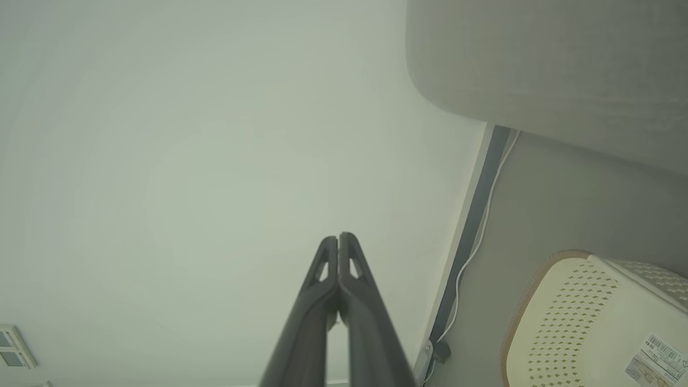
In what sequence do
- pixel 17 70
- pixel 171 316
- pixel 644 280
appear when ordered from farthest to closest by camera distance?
pixel 171 316 → pixel 17 70 → pixel 644 280

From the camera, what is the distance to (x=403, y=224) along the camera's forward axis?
750mm

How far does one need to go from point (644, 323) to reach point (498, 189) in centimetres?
38.2

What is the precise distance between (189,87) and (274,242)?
1.256 feet

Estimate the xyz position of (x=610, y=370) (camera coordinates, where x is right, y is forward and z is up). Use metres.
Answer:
(0.402, 0.416, -0.267)

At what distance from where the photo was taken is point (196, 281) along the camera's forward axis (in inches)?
27.46

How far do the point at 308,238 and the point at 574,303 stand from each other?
0.522 metres

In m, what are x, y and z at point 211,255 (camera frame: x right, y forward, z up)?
(-0.321, 0.676, -0.150)

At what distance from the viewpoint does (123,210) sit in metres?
0.590

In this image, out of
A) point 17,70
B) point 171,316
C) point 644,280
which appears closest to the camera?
point 644,280

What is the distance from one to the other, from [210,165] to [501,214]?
675 millimetres

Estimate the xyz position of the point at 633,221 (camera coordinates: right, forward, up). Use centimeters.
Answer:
(41.8, 40.6, -4.0)

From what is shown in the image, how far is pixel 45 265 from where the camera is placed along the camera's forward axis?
1.976ft

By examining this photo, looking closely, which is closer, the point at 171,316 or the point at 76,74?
the point at 76,74

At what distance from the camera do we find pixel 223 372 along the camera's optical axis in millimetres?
837

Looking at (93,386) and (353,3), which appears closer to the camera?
(353,3)

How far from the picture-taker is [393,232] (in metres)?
0.753

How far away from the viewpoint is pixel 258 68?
1.750 ft

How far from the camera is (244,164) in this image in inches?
23.74

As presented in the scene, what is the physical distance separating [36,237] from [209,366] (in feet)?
1.826

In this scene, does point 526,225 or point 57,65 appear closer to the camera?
point 57,65

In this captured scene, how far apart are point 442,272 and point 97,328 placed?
94.7 cm

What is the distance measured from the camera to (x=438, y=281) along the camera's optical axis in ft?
2.815
